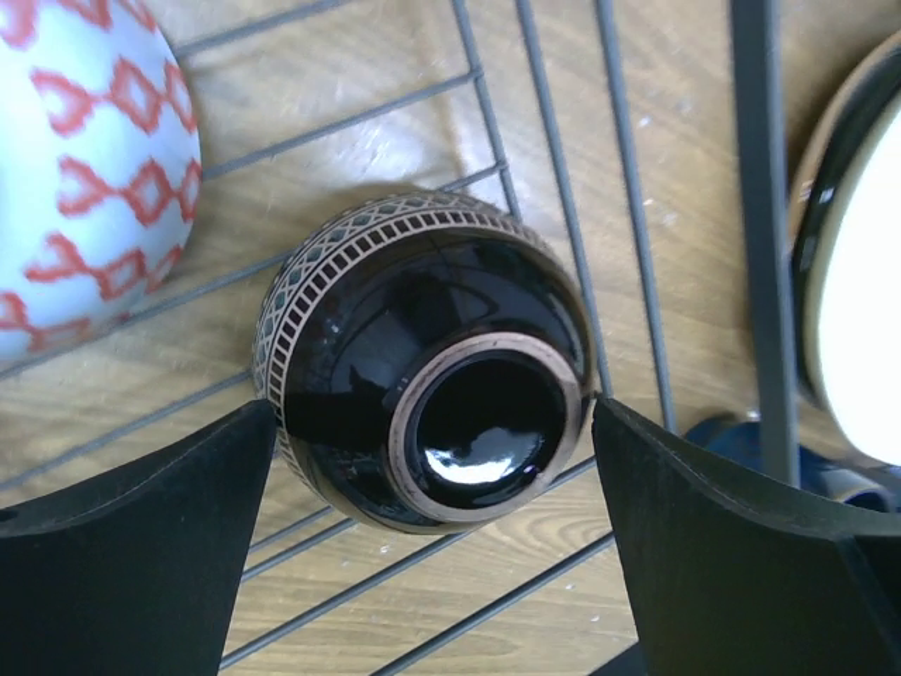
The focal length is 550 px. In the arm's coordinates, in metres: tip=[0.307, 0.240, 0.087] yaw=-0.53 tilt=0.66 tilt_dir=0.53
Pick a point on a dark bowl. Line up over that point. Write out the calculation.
Dark bowl: pixel (424, 358)
Going straight down, the gripper lands at: (431, 414)
Error right in the picture ≈ -0.007 m
Error up in the picture ≈ 0.022 m
Picture right, in the arm's axes = (cos(yaw), sin(yaw)) = (cos(-0.53), sin(-0.53)) = (0.863, -0.506)
Picture up, in the arm's axes = (-sin(yaw), cos(yaw)) = (0.506, 0.863)
Move = error right · picture right + error up · picture up = -0.007 · (0.863, -0.506) + 0.022 · (0.506, 0.863) = (0.005, 0.023) m
Target = tip + move = (0.307, 0.240) + (0.005, 0.023) = (0.312, 0.263) m
Length of the move = √(0.005² + 0.023²) = 0.024 m
Lined up already (within 0.02 m)? 0.024 ≥ 0.02, so no
